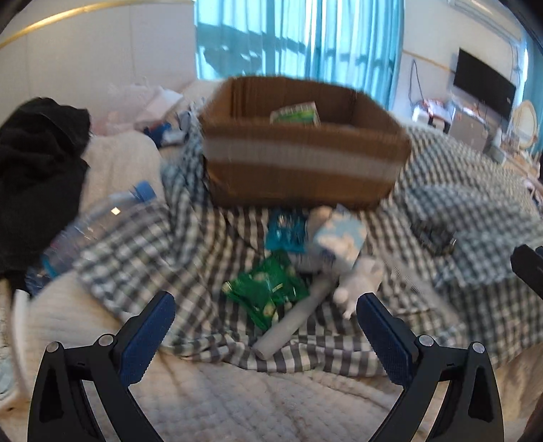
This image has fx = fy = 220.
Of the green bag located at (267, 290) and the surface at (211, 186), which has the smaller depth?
The green bag located at (267, 290).
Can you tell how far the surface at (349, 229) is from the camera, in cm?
Approximately 23.6 centimeters.
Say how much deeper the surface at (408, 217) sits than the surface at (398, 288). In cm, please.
Approximately 10.1 centimeters.
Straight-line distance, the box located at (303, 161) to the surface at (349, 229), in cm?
Approximately 9.6 centimeters.
